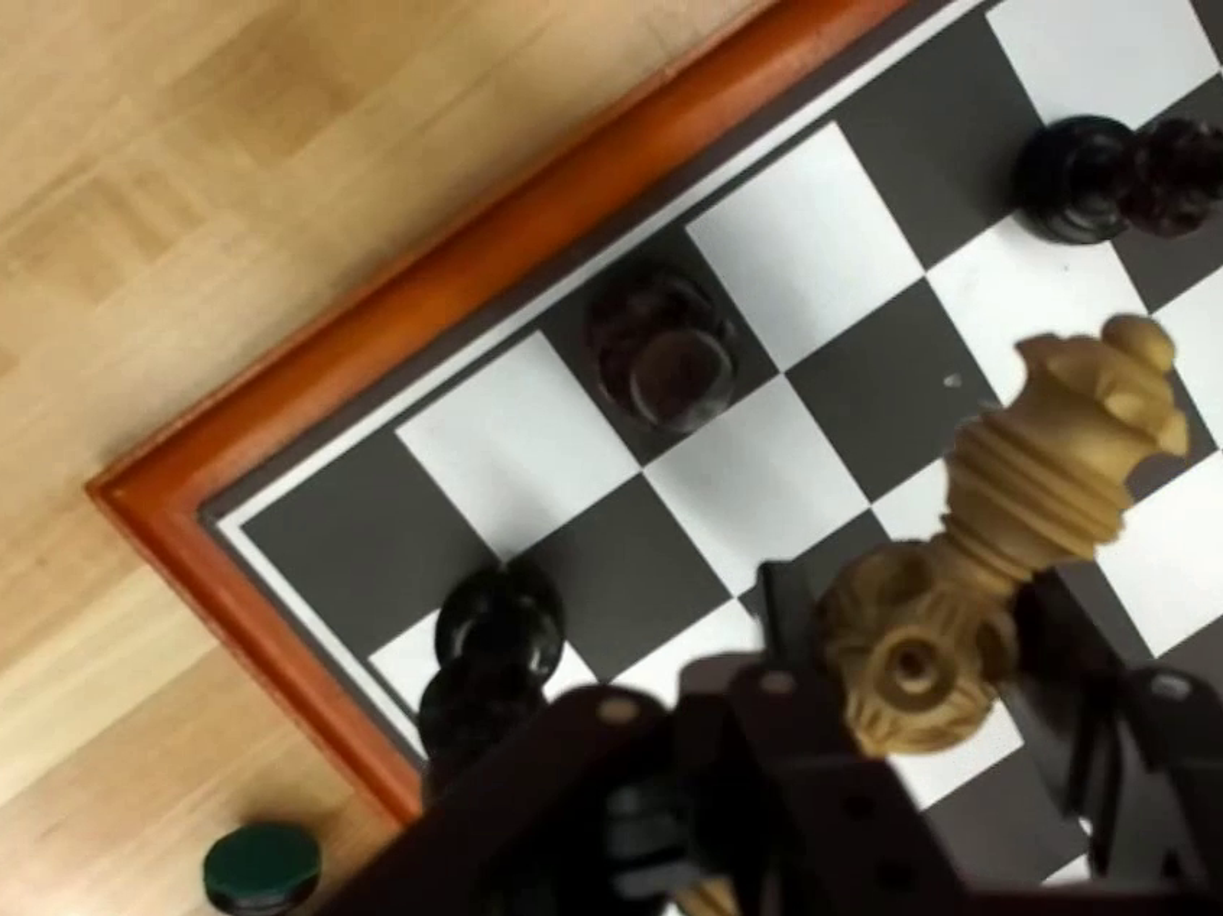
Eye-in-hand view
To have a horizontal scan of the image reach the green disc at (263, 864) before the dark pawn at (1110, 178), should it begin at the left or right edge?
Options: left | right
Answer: left
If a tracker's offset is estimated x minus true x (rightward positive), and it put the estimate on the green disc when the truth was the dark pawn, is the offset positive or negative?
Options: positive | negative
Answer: negative
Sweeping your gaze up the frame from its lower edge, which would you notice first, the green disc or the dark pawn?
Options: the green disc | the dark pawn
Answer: the green disc
